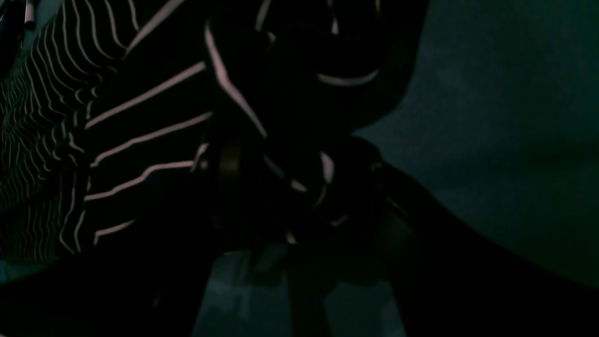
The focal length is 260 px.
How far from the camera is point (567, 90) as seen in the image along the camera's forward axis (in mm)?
87

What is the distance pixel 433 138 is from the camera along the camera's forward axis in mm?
106

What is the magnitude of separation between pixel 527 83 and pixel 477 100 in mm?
16

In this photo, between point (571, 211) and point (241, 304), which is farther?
point (241, 304)

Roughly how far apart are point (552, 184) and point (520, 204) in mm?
12

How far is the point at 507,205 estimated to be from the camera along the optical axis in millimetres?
93

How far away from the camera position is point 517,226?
9.1cm

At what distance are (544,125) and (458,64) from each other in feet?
0.121

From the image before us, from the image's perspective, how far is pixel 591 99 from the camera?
0.274 feet

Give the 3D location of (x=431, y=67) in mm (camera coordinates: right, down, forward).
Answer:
(54, -42, 107)

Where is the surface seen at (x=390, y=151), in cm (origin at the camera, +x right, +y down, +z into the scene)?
(3.8, -0.7, 11.0)

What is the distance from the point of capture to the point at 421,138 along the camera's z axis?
108 millimetres

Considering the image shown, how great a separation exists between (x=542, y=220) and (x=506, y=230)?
1.1cm

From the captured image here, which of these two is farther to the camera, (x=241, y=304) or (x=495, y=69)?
(x=241, y=304)

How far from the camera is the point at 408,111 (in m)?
0.109

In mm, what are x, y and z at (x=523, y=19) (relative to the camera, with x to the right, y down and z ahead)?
(81, -54, 93)

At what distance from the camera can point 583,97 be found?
0.277 ft

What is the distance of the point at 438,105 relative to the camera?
10.6cm

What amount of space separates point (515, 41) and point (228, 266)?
0.564 feet
